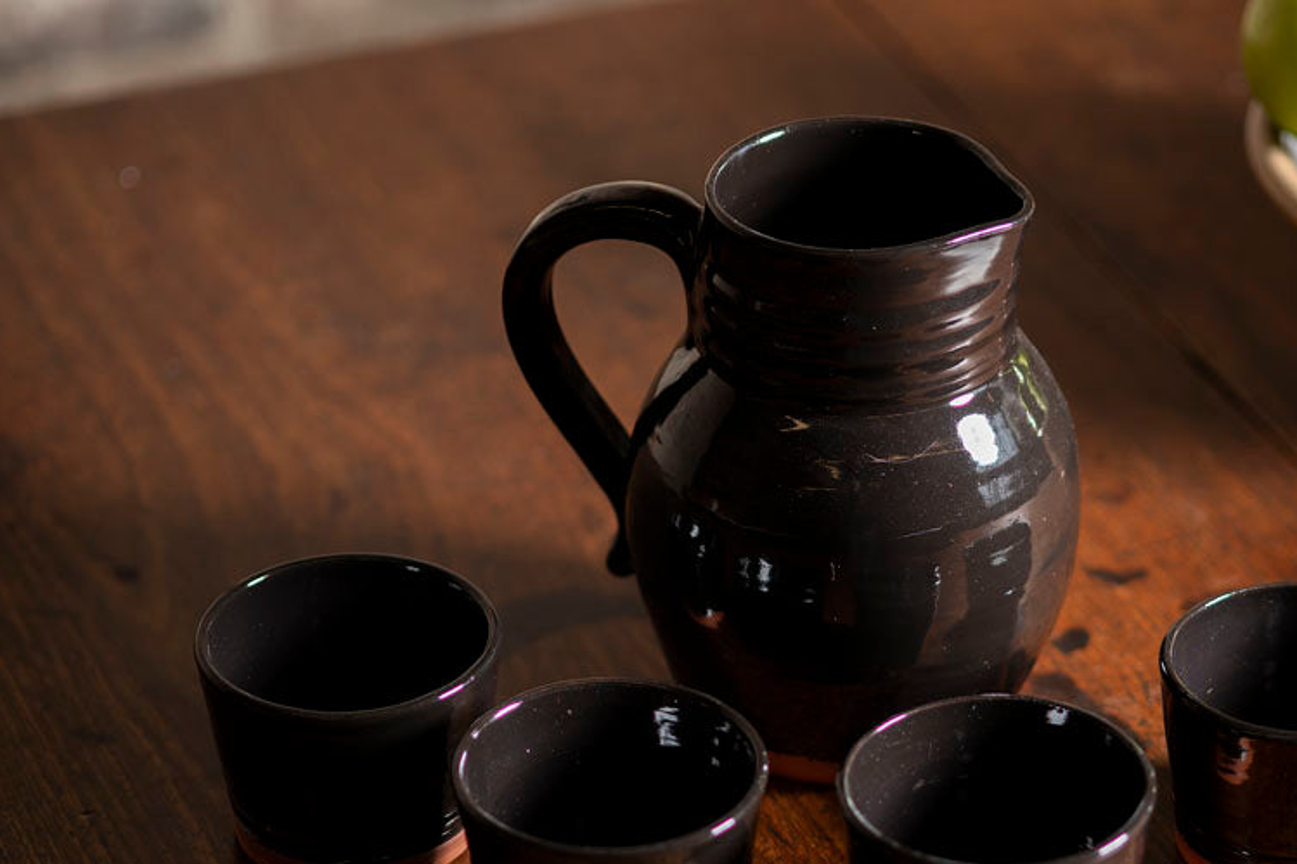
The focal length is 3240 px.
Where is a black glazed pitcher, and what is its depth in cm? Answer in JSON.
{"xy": [828, 426], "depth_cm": 90.7}
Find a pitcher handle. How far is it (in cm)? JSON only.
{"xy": [549, 341], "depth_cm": 97.8}
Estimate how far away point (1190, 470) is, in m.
1.135
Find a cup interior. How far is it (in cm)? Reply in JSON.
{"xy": [996, 781], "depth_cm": 89.9}
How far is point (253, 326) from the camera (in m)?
1.217
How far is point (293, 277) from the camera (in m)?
1.247
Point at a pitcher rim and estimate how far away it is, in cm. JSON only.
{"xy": [889, 246], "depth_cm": 93.5}
